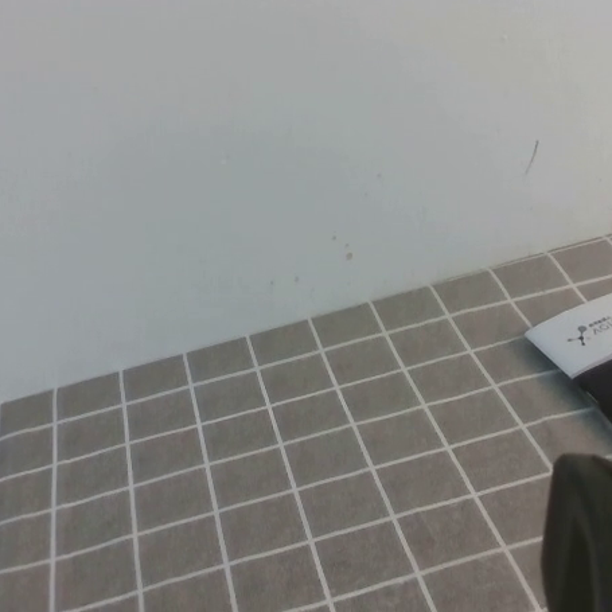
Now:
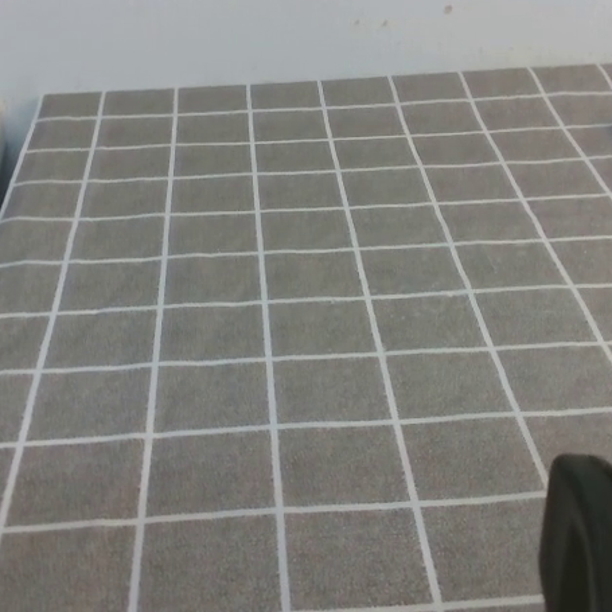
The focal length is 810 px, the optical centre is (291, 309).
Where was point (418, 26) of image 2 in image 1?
[326, 275]
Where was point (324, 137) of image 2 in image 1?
[262, 404]
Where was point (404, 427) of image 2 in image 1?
out of view
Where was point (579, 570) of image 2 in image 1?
on the gripper
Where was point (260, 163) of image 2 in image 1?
[209, 449]
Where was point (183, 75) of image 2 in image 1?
[125, 359]
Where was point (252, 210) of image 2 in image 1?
[210, 512]
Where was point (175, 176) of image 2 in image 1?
[135, 484]
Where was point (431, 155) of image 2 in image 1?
[360, 408]
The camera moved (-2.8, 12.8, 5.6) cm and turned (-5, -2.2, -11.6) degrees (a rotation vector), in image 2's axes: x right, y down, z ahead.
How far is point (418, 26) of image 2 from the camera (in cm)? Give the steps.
In image 1: (326, 275)
Lens distortion: small
Corrected for the turn = (326, 275) rotated by (5, 2.2, 11.6) degrees = (371, 215)
Shift in y = 215 - 26 = 189 px
Pixels from centre = 215 - 309 = -94 px
Depth = (focal length × move down - pixels from centre × move ahead) / shift = (810 × 12.8 - (-94) × 5.6) / 189 = (10368 - (-526.4)) / 189 = 10894.4 / 189 = 57.6 cm
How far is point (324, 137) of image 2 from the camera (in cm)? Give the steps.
In image 1: (262, 404)
Lens distortion: small
Corrected for the turn = (262, 404) rotated by (5, 2.2, 11.6) degrees = (282, 329)
Shift in y = 329 - 137 = 192 px
Pixels from centre = 329 - 309 = 20 px
Depth = (focal length × move down - pixels from centre × move ahead) / shift = (810 × 12.8 - 20 × 5.6) / 192 = (10368 - 112) / 192 = 10256 / 192 = 53.4 cm
